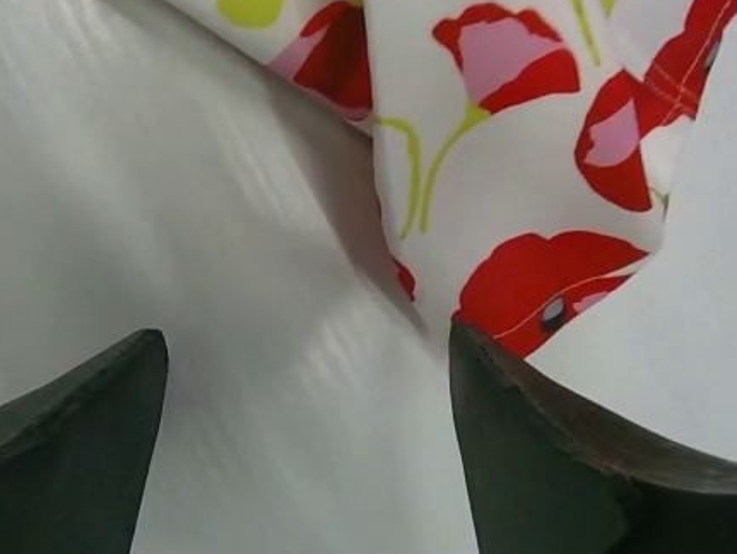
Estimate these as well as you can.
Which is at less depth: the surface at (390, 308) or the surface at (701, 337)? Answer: The surface at (390, 308) is nearer the lens.
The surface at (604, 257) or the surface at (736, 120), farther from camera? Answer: The surface at (736, 120) is further away.
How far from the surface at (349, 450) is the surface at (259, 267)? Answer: 0.057 metres or so.
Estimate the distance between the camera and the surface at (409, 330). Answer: The depth is 0.181 metres.
